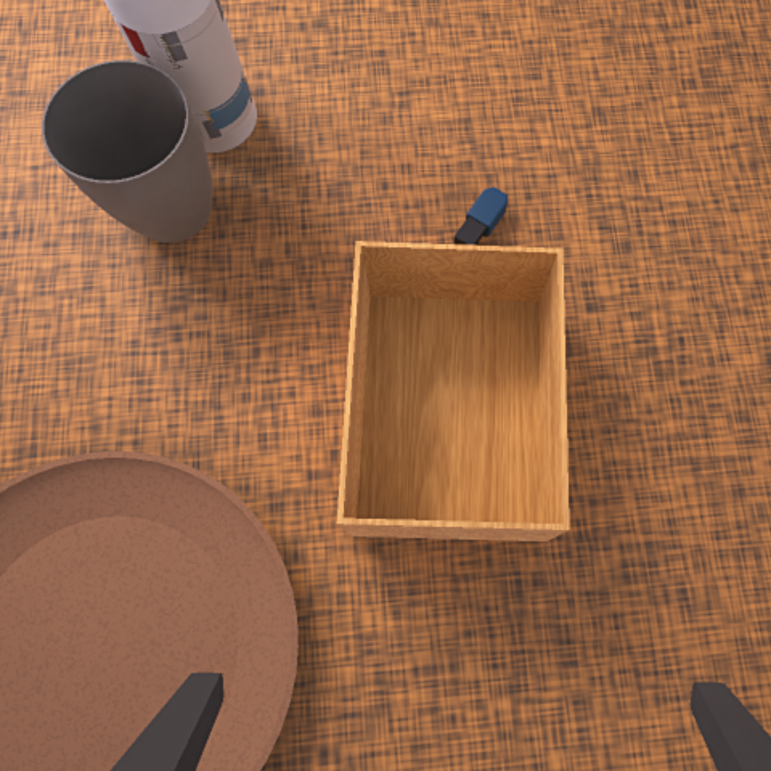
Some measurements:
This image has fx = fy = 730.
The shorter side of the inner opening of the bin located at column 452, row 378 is 105 millimeters.
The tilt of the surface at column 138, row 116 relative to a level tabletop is 83 deg.
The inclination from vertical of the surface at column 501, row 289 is 0 deg.
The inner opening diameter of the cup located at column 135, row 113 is 73 millimeters.
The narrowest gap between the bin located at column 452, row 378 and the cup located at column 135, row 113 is 101 millimeters.
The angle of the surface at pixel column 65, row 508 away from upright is 70 deg.
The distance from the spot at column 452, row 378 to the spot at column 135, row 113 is 242 millimeters.
